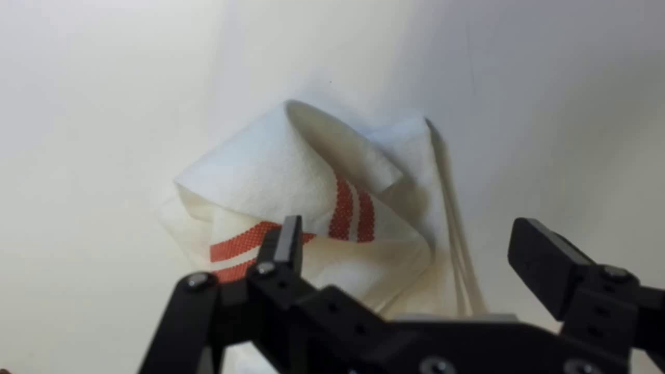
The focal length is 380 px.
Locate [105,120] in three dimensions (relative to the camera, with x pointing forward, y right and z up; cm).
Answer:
(24.3, -14.6, 4.4)

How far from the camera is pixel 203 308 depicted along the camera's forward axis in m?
0.097

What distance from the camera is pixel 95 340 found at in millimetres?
296

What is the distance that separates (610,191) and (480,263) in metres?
0.081

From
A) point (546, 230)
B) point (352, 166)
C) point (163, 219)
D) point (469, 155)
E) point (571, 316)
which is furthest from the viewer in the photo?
point (163, 219)

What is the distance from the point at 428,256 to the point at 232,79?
0.157m

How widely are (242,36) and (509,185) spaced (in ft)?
0.578

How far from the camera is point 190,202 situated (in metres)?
0.196

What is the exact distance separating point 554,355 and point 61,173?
29.6 centimetres

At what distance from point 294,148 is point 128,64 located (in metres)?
0.140

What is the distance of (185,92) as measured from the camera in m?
0.232

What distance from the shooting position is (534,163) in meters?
0.216

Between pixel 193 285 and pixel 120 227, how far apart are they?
0.194 m

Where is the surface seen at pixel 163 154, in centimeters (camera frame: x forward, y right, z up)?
(24.5, -10.9, 2.2)

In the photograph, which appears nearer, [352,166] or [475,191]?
[352,166]

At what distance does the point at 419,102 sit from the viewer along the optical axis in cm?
21.5

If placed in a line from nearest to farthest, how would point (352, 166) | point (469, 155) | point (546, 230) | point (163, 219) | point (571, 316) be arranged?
point (571, 316) → point (546, 230) → point (352, 166) → point (469, 155) → point (163, 219)

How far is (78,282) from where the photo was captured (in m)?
0.282

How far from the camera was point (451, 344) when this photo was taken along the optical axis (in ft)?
0.288

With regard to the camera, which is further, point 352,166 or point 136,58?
point 136,58

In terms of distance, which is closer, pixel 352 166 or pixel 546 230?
pixel 546 230

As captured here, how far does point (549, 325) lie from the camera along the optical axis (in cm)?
24.3

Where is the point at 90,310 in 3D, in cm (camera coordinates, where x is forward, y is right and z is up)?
(28.8, -18.4, -9.2)
